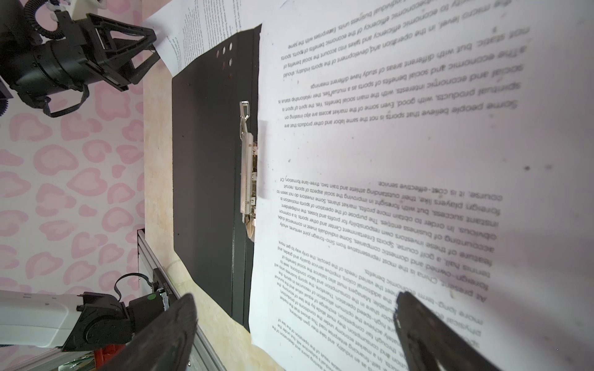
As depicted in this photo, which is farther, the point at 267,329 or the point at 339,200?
the point at 267,329

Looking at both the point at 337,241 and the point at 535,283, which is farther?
the point at 337,241

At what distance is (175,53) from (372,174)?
1.315 ft

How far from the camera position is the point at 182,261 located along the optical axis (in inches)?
14.84

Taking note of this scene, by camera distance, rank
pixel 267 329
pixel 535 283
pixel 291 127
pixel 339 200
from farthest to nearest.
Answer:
pixel 267 329 > pixel 291 127 > pixel 339 200 > pixel 535 283

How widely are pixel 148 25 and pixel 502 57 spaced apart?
0.48m

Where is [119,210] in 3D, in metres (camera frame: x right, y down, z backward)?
(-0.521, 0.066, -0.614)

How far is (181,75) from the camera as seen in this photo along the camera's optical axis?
13.23 inches

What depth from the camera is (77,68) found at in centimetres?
29.6

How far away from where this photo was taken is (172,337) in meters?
0.08

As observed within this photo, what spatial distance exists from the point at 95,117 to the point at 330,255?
2.308 feet

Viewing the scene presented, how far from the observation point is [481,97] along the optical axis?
0.303 ft

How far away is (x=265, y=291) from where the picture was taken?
8.26 inches

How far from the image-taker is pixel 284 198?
7.19 inches

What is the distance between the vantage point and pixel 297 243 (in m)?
0.17

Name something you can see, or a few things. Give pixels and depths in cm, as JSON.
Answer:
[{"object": "metal clip", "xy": [247, 167], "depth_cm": 18.6}]

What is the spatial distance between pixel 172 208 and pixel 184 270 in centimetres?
11.1

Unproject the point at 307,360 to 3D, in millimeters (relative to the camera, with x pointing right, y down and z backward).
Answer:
(10, 138, -175)
